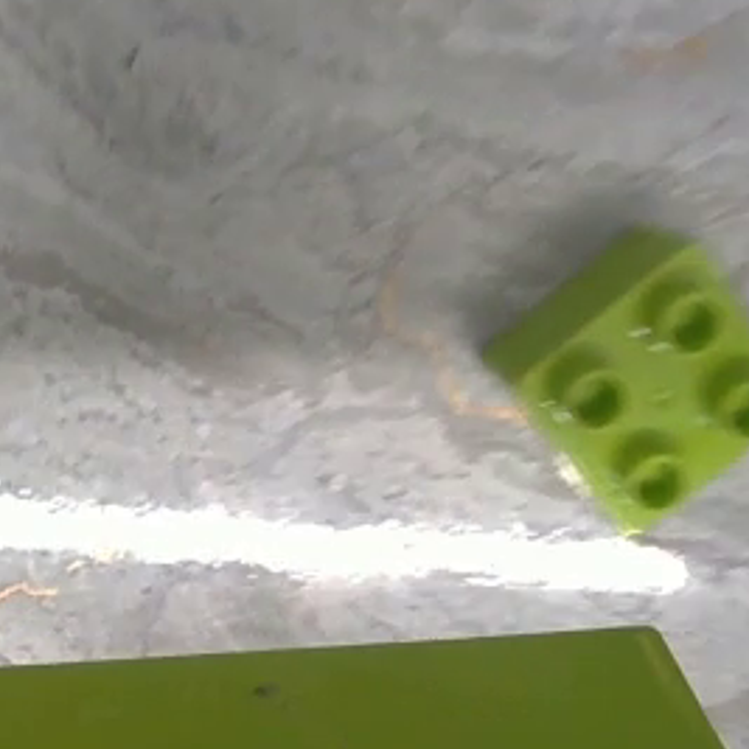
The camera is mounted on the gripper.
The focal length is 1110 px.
> Is the small lime brick at <649, 371> farther from the left or right edge of the photo?
left
> If this photo were cut into a left photo and a right photo, which one, left or right, would the small lime brick at <649, 371> mostly be missing from?
left
